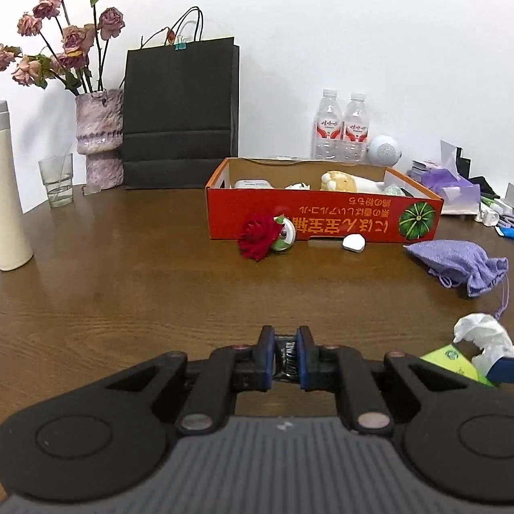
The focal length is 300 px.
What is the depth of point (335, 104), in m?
0.622
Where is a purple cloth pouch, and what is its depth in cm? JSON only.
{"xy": [457, 262], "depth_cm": 30.2}
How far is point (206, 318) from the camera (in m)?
0.254
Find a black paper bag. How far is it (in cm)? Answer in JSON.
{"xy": [181, 96], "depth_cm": 53.0}
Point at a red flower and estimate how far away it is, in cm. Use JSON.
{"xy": [259, 231], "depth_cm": 33.8}
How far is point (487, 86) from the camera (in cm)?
60.7
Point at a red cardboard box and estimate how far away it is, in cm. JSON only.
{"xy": [318, 213], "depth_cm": 38.1}
